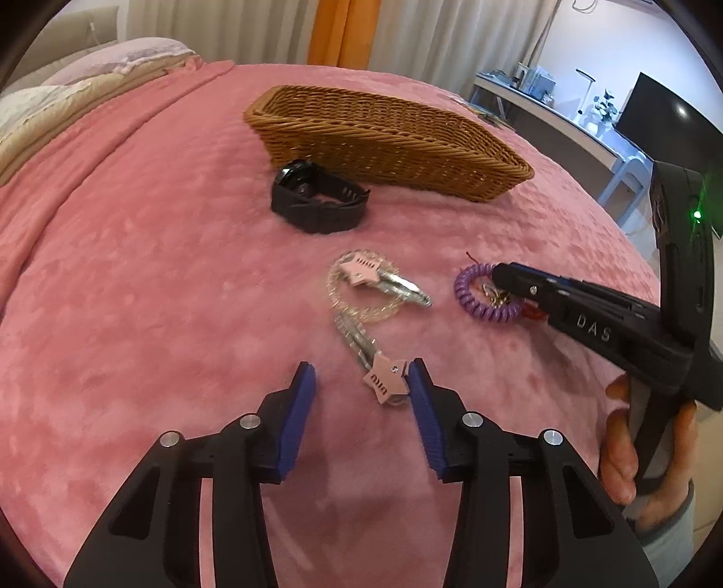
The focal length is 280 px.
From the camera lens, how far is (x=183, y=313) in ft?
0.424

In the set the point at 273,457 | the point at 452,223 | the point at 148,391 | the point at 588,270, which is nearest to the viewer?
the point at 273,457

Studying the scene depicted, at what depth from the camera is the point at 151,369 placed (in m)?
0.106

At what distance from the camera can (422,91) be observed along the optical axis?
812mm

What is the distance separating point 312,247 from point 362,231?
1.63 inches

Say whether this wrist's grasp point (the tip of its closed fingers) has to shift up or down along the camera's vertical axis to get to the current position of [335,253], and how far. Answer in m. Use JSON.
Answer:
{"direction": "up", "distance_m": 0.064}

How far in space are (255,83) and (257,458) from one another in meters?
0.805

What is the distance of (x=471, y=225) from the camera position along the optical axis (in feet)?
0.779

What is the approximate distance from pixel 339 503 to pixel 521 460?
2.90 inches

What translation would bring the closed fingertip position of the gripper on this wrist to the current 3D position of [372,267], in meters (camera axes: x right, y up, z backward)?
(0.006, 0.053, -0.029)

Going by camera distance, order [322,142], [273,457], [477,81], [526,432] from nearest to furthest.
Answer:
1. [273,457]
2. [526,432]
3. [322,142]
4. [477,81]

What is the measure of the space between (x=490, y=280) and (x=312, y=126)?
176 mm

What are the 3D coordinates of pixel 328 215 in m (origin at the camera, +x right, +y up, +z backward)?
(-0.022, 0.056, -0.179)

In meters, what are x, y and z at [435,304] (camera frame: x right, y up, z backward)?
(0.046, -0.003, -0.169)

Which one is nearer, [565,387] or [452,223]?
[565,387]

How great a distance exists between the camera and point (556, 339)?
6.75 inches

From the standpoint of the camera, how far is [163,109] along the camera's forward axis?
0.353m

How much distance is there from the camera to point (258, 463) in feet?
0.202

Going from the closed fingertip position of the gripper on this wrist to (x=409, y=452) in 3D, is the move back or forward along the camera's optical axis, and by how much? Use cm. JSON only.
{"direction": "back", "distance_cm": 2.0}

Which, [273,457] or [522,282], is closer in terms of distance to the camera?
[273,457]

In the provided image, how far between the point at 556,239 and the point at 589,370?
18.4cm

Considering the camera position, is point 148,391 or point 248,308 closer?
point 148,391

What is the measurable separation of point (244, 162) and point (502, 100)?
92.17 inches

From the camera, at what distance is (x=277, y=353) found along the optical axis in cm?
12.9

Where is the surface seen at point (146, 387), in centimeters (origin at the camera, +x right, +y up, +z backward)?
(-10.4, -4.2, -10.0)

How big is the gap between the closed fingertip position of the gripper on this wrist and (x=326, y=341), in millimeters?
24

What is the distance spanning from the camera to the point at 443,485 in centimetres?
10.3
